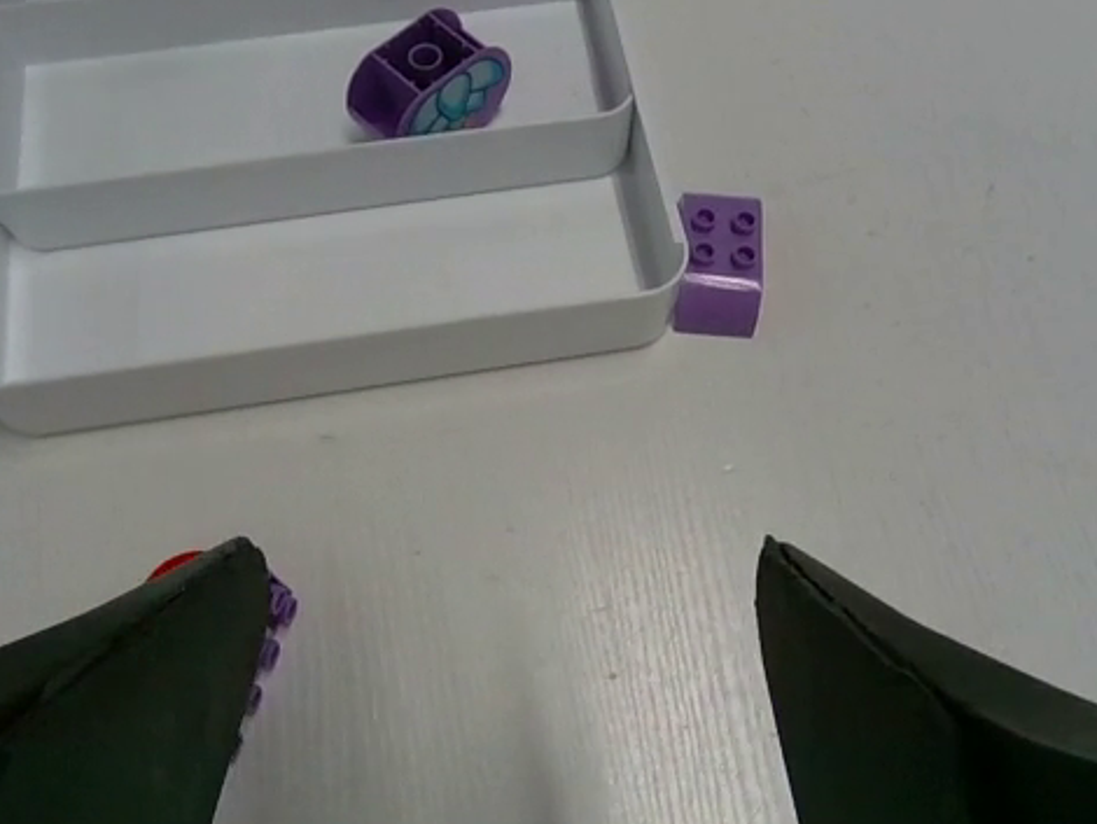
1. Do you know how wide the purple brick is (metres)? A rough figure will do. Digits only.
0.03
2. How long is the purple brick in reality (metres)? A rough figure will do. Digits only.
0.06
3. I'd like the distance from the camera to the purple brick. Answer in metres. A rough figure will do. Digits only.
0.36
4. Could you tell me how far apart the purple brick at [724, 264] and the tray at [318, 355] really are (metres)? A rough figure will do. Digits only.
0.16
